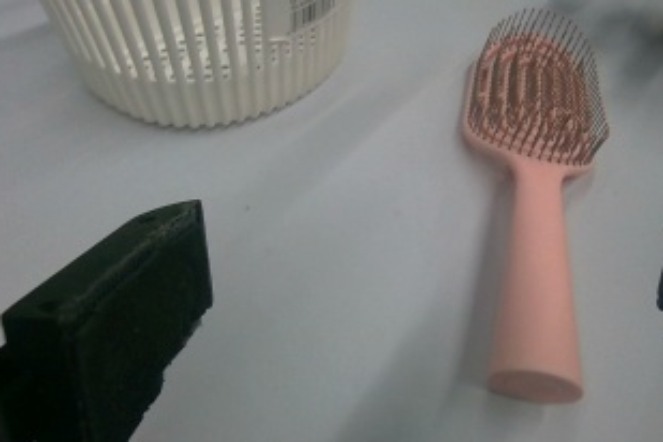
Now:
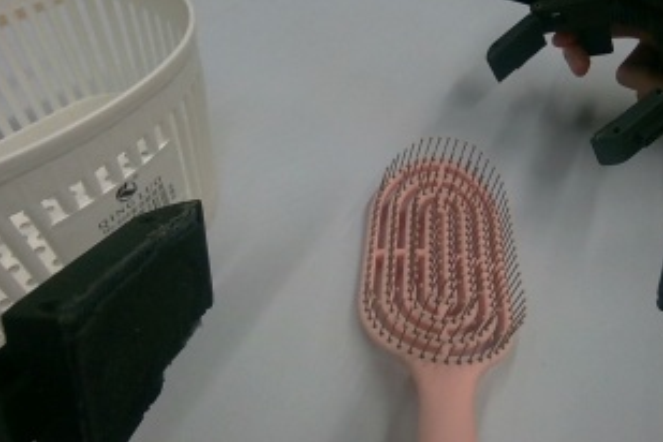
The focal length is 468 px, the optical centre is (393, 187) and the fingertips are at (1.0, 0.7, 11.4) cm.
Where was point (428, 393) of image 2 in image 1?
[523, 175]
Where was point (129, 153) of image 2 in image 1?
out of view
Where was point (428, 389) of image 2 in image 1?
[523, 172]
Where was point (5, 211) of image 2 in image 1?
out of view
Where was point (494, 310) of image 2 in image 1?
[578, 141]
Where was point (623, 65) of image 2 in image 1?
out of view
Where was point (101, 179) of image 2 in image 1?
out of view
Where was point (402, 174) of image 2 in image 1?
[502, 43]
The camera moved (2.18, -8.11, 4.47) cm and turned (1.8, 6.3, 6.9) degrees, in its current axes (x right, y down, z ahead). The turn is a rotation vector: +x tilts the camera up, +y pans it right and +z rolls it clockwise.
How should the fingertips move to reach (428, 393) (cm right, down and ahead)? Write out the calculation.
In image 1: (523, 175)
Lens distortion: small
Corrected for the turn = (523, 175) rotated by (-1.8, -6.3, -6.9) degrees = (468, 178)
Parallax in y = 178 - 393 = -215 px
Pixels from centre = 178 - 187 = -9 px
Depth = (focal length * move down - pixels from centre * move ahead) / parallax = (468 * (-8.11) - (-9) * 4.47) / (-215) = (-3795.48 - (-40.23)) / (-215) = -3755.25 / (-215) = 17.5 cm
Right of the camera = (x - centre x) * depth / focal length = (428 - 393) * 17.5 / 468 = 1.3 cm
Down from the camera = (y - centre y) * depth / focal length = (393 - 187) * 17.5 / 468 = 7.7 cm
Offset = (right, down, depth) - fingertips = (1.3, 7.7, 17.5) - (1.0, 0.7, 11.4) = (0.3, 7.0, 6.1) cm
Between the fingers? no
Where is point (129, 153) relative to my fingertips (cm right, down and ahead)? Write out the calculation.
In image 1: out of view, so can't triangulate
Depth by eye: about 15.2 cm
Right of the camera = (x - centre x) * depth / focal length = (129 - 393) * 15.2 / 468 = -8.6 cm
Down from the camera = (y - centre y) * depth / focal length = (153 - 187) * 15.2 / 468 = -1.1 cm
Offset = (right, down, depth) - fingertips = (-8.6, -1.1, 15.2) - (1.0, 0.7, 11.4) = (-9.6, -1.8, 3.8) cm
Between the fingers? no
